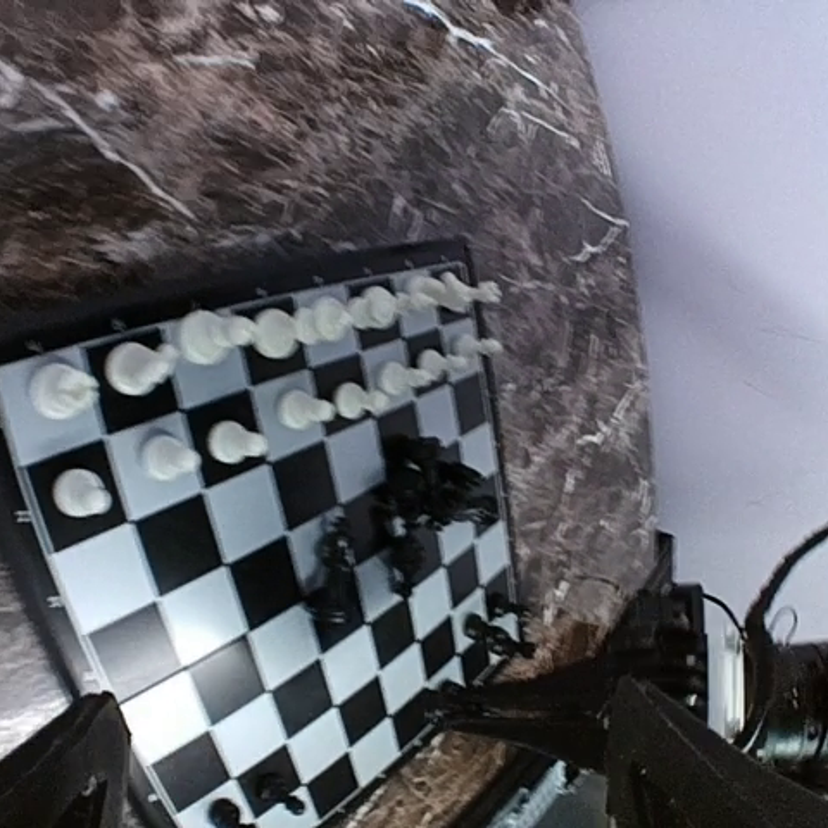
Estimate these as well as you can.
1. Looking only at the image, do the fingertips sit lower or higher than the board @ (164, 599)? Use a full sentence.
In the image, the fingertips appear lower than the board @ (164, 599).
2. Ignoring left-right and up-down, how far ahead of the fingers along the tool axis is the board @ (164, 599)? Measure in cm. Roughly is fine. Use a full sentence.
Looking down the gripper's axis, the fingertips are behind the board @ (164, 599) by 10 centimetres.
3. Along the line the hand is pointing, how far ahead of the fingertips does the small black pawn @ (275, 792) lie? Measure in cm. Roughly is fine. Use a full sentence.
The small black pawn @ (275, 792) lies ahead of the gripper tips, along the gripper axis, by 8 centimetres.
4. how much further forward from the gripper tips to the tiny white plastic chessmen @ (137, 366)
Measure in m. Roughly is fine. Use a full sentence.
Along the tool axis, the tiny white plastic chessmen @ (137, 366) sits beyond the tool tip by 0.12 metres.
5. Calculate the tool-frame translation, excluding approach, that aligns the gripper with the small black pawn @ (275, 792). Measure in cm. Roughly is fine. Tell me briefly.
Go 4 centimetres left and 16 centimetres down.
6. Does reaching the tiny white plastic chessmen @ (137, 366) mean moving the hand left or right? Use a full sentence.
Relative to my fingers, the tiny white plastic chessmen @ (137, 366) is on my left.
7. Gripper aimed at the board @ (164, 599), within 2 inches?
no
